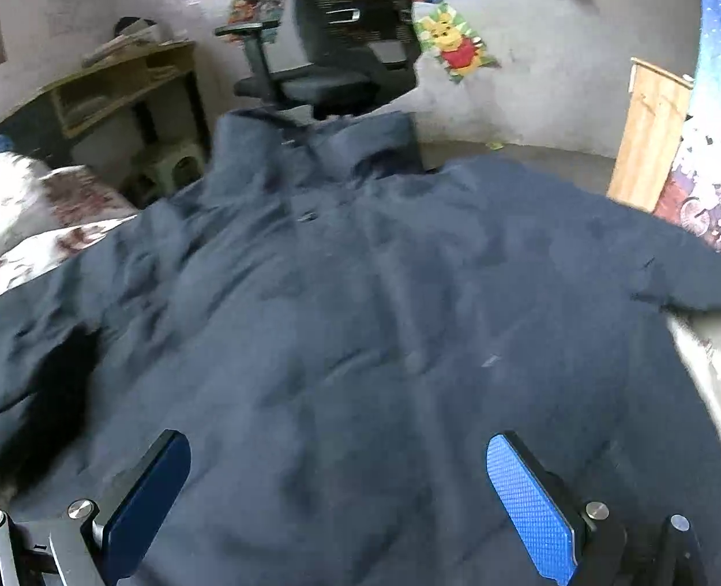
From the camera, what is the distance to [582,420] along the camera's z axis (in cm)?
17.3

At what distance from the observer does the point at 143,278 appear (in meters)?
0.27

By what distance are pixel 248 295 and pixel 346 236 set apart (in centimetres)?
8.8

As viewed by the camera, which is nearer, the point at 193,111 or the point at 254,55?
the point at 254,55

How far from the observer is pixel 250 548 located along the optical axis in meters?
0.12

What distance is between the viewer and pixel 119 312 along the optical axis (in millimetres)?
246

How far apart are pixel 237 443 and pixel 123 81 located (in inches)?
45.83

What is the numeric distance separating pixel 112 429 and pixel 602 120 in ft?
8.14

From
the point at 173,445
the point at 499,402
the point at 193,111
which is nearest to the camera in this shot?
the point at 173,445

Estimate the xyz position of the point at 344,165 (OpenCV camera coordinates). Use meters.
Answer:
(-0.015, -0.131, 0.347)

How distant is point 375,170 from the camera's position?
0.36 meters

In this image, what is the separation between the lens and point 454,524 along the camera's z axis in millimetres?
139

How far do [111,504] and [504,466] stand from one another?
0.11 meters

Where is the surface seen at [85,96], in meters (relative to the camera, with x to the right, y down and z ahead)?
(-0.692, -0.546, 0.603)

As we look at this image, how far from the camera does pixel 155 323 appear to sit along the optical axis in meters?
0.24

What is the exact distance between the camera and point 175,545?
11.5 cm

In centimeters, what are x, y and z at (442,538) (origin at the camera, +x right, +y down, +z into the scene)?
(4.2, 11.5, 13.6)

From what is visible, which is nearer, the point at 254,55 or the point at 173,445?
the point at 173,445

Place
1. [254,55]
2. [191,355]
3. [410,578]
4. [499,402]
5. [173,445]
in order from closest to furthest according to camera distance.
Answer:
[173,445]
[410,578]
[499,402]
[191,355]
[254,55]

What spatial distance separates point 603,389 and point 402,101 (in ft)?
5.77

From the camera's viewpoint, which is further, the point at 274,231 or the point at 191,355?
the point at 274,231

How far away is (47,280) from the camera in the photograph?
0.26 meters

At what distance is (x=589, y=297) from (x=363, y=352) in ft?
0.52
